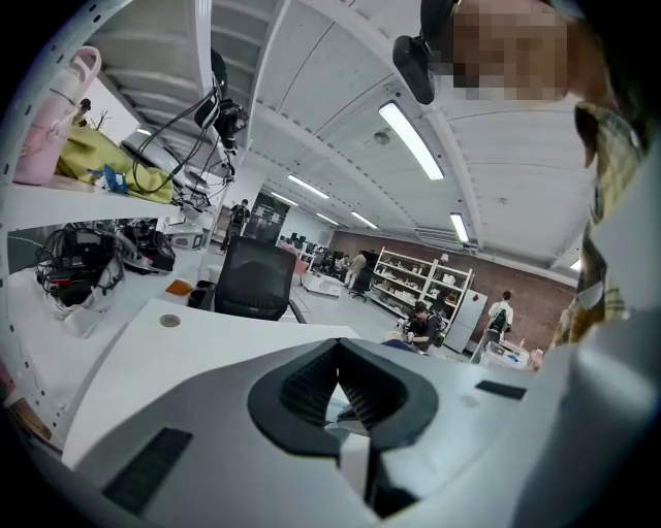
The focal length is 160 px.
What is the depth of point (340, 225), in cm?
547.6
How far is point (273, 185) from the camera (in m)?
4.403
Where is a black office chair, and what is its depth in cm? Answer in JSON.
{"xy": [253, 278], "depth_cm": 95.7}
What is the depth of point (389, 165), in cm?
241.1
